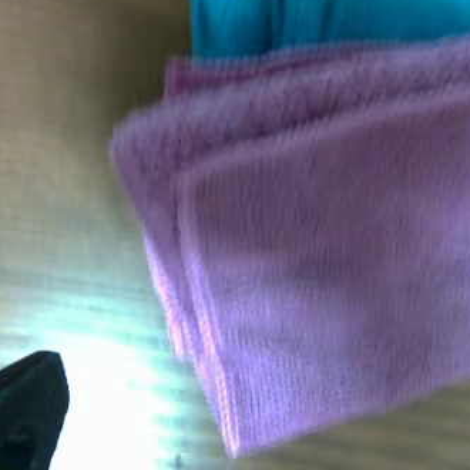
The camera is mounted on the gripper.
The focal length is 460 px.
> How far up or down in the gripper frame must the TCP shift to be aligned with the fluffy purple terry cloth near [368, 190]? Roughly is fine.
Up: 2 centimeters
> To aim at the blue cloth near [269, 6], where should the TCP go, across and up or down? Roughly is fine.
Left: 0 centimeters / up: 7 centimeters
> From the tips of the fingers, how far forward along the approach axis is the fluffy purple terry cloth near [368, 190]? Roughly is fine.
5 centimeters
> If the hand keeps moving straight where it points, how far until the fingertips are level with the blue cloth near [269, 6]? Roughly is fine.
9 centimeters
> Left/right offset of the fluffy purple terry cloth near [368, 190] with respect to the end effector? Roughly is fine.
Right: 3 centimeters
